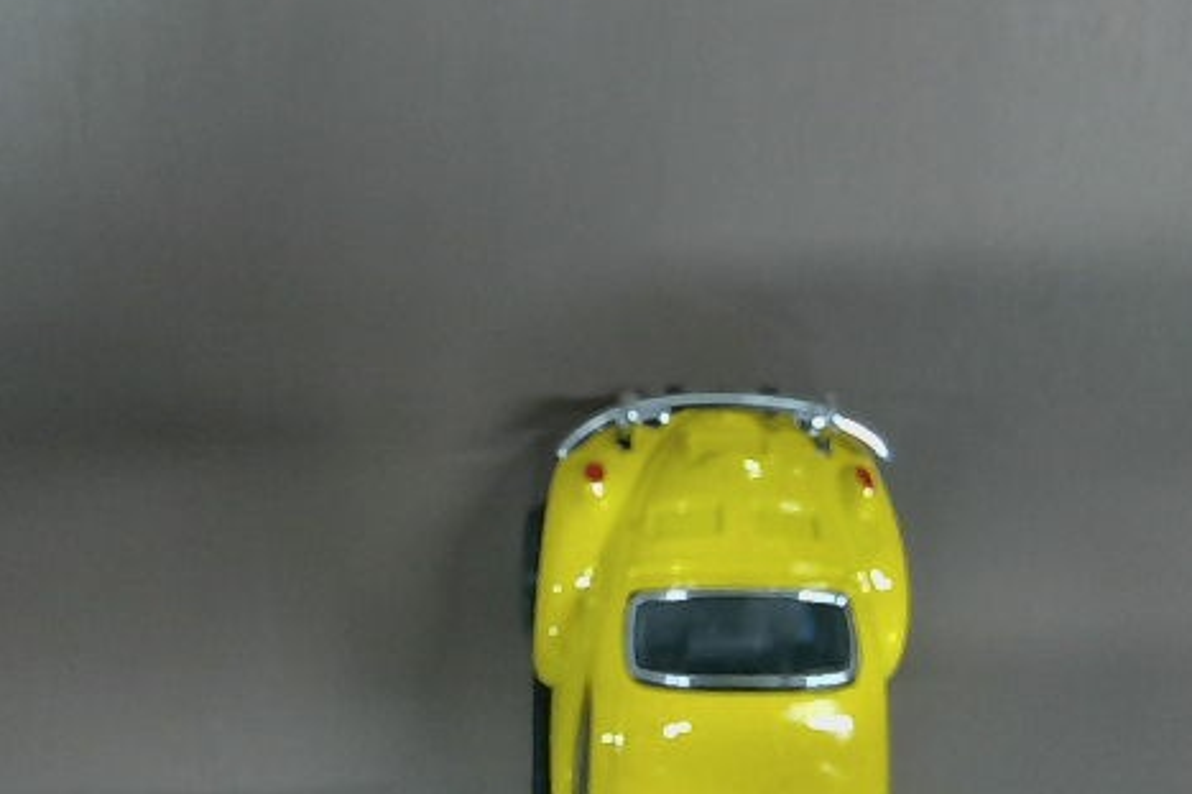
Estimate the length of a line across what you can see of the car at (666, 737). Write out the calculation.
Physical size: about 4.0 cm
Endpoints: (547, 737), (886, 737)
Size in pixels = 886 - 547 = 339 px
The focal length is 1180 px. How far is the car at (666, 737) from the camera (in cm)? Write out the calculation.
Depth = focal length * physical size / size in pixels = 1180 * 4.0 / 339 = 13.9 cm
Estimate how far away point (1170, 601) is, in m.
0.17
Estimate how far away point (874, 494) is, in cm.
14.3
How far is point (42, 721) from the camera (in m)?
0.17
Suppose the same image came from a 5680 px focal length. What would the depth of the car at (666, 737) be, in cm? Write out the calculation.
Depth = focal length * physical size / size in pixels = 5680 * 4.0 / 339 = 67.0 cm
